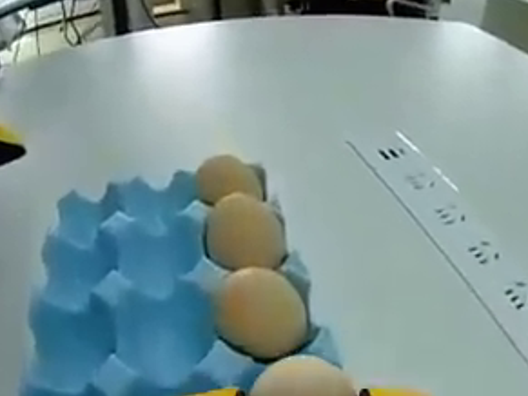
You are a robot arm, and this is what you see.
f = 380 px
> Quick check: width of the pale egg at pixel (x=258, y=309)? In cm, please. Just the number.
3.9
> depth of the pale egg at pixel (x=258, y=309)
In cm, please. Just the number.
15.6
